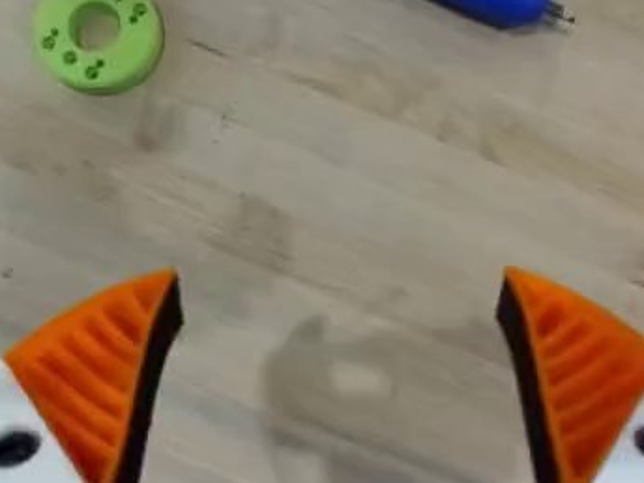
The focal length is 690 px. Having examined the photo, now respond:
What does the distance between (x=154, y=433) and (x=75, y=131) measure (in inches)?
9.12

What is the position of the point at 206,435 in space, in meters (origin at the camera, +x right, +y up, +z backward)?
(-0.083, -0.140, -0.490)

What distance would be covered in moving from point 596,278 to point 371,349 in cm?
17.6

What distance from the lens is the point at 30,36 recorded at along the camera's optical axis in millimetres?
526

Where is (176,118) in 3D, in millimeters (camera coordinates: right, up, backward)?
(-110, 92, -520)

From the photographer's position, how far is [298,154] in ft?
1.700

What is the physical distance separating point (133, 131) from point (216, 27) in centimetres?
10.3

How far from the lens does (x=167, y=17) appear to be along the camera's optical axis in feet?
1.741

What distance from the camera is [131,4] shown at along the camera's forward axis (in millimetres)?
509

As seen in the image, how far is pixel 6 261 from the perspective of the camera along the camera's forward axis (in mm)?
503

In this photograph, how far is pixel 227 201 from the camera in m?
0.512

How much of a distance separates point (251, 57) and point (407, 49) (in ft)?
0.391

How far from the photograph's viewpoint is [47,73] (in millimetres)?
523

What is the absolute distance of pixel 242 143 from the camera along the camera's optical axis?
1.701ft

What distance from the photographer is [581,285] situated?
0.509m

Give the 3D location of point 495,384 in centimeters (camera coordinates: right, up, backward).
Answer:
(12.7, -10.5, -49.8)

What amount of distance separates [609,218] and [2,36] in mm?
480

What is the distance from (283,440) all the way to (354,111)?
251 mm

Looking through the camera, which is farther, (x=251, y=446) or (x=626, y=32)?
(x=626, y=32)
